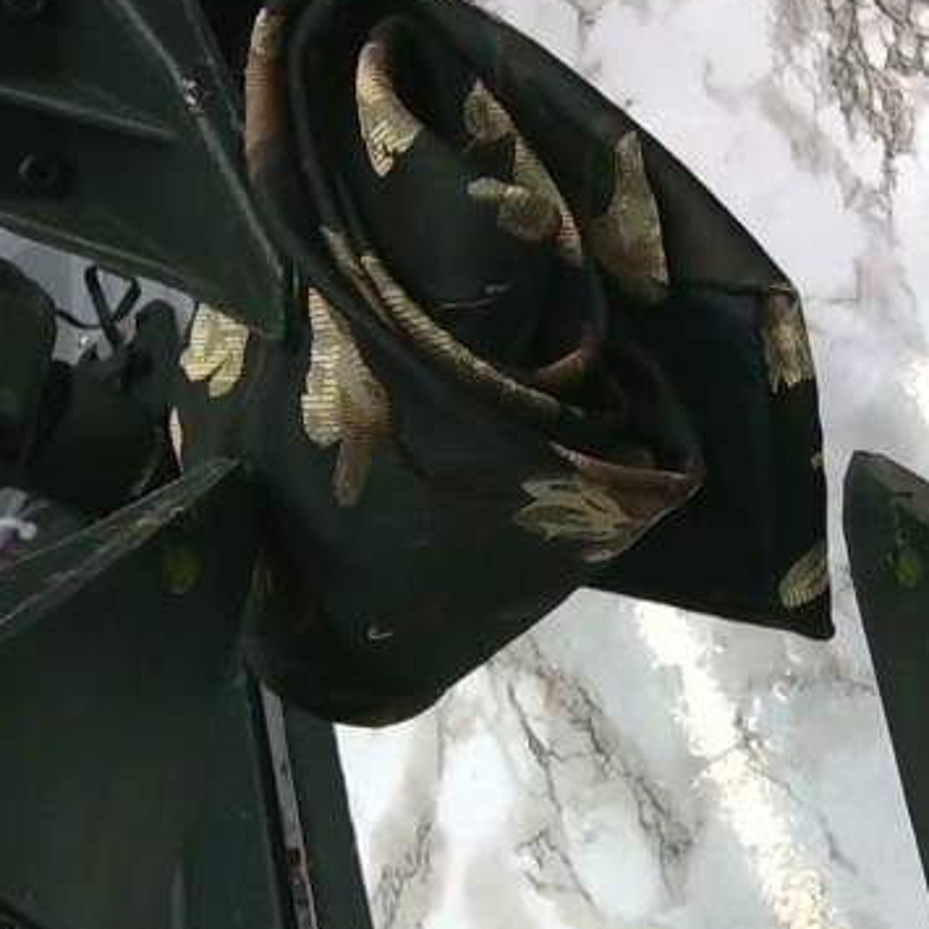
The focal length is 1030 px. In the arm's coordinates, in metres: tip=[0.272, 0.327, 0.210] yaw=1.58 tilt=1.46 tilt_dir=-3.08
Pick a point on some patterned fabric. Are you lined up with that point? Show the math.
Patterned fabric: pixel (537, 391)
Going straight down, the gripper lands at: (545, 481)
Error right in the picture: about 0.009 m
Error up in the picture: about 0.002 m
Picture right, in the arm's axes = (cos(yaw), sin(yaw)) = (cos(1.58), sin(1.58)) = (-0.009, 1.000)
Picture up, in the arm's axes = (-sin(yaw), cos(yaw)) = (-1.000, -0.009)
Move = error right * picture right + error up * picture up = 0.009 * (-0.009, 1.000) + 0.002 * (-1.000, -0.009) = (-0.002, 0.009) m
Goal = tip + move = (0.272, 0.327) + (-0.002, 0.009) = (0.270, 0.336) m
Length of the move = sqrt((-0.002)^2 + 0.009^2) = 0.009 m
Lined up (within 0.02 m)? 0.009 < 0.02, so yes
